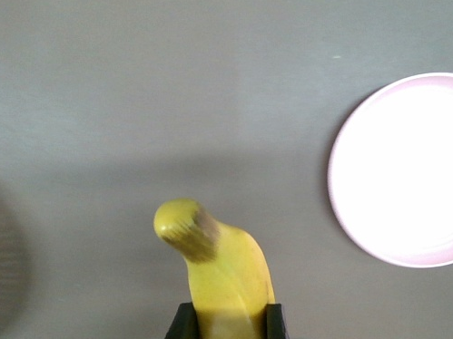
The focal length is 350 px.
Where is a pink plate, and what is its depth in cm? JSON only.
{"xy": [432, 159], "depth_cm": 36.3}
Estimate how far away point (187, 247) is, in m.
0.129
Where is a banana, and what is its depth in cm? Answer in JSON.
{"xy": [229, 277], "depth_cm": 14.1}
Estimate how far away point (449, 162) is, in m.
0.363
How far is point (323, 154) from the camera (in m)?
0.377
